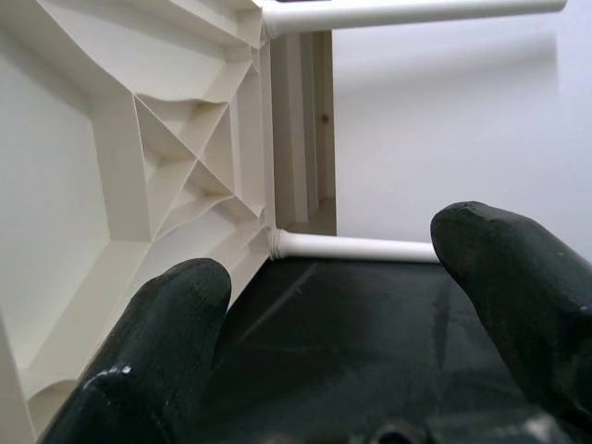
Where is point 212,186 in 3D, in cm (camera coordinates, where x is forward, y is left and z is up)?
(34.3, 7.7, 2.9)

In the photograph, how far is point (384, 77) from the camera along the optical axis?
0.535 metres

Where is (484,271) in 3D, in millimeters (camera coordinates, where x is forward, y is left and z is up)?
(79, -40, -11)

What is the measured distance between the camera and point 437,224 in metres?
0.102

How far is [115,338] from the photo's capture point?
0.064 m

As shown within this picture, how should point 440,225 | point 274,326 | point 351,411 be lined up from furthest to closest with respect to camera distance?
point 274,326 → point 351,411 → point 440,225

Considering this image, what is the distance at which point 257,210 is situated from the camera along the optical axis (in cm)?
47.8

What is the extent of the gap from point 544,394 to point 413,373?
0.349 m

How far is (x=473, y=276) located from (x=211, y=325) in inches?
2.37

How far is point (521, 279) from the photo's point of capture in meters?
0.067

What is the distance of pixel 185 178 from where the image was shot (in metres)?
0.261

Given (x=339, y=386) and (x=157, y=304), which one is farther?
(x=339, y=386)

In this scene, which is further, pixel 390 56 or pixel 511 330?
pixel 390 56

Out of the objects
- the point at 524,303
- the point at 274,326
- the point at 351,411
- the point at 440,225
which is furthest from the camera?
the point at 274,326

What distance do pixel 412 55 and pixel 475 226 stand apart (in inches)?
19.36

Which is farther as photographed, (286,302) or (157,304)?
(286,302)

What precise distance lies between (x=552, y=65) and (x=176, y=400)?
580mm

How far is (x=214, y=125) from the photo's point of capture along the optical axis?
307mm

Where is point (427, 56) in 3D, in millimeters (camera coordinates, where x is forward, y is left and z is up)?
(504, -177, 217)

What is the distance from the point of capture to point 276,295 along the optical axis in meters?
0.498

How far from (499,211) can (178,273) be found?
74 millimetres

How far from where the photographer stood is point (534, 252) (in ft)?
0.219
